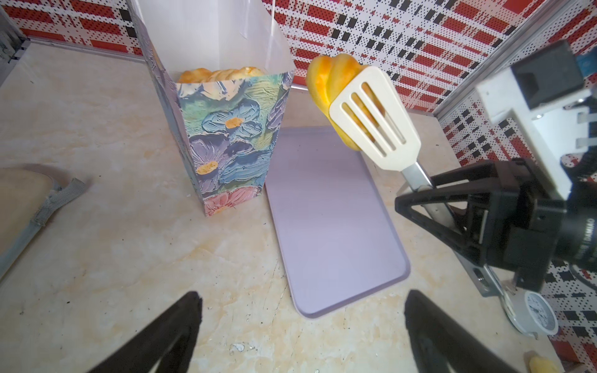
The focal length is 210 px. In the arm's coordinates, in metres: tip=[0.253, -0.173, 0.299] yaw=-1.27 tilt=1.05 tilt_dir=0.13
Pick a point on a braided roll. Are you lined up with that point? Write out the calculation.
Braided roll: pixel (326, 80)
Spot straight below the gripper: (250, 319)
Error right in the image ≈ 0.026 m
Error up in the image ≈ 0.170 m
Image right, in the arm's axes = (cos(yaw), sin(yaw)) = (cos(-1.27), sin(-1.27)) = (0.296, -0.955)
Image up, in the arm's axes = (-sin(yaw), cos(yaw)) = (0.955, 0.296)
Move = error right × image right + error up × image up = 0.026 × (0.296, -0.955) + 0.170 × (0.955, 0.296) = (0.170, 0.025) m
Target = tip + move = (0.253, -0.173) + (0.170, 0.025) = (0.423, -0.148) m
Distance to move = √(0.170² + 0.025²) = 0.172 m
Lined up (within 0.02 m)? 0.172 ≥ 0.02, so no
